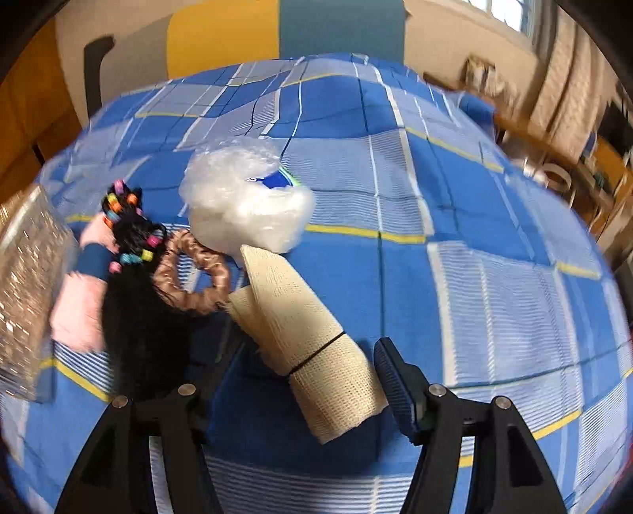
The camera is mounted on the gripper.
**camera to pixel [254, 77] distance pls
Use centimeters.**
43.4 cm

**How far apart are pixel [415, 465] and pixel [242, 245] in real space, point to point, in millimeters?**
159 mm

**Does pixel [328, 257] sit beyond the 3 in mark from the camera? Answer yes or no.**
Yes

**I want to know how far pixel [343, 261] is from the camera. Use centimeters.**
16.6 cm

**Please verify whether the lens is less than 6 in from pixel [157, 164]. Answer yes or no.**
No

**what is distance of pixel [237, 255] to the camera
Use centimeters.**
14.5 cm

